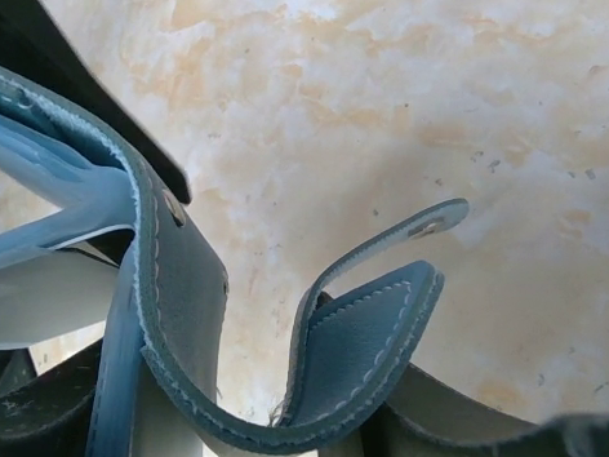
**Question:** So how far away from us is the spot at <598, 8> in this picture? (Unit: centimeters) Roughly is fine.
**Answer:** roughly 18 cm

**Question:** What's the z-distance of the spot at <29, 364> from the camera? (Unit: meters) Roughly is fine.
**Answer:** roughly 0.36 m

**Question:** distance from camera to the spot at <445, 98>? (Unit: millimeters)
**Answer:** roughly 202 mm

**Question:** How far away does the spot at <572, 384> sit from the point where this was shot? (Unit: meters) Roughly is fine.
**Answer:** roughly 0.16 m

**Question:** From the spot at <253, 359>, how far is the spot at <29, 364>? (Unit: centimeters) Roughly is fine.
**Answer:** roughly 21 cm

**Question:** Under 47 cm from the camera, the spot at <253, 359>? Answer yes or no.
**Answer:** yes

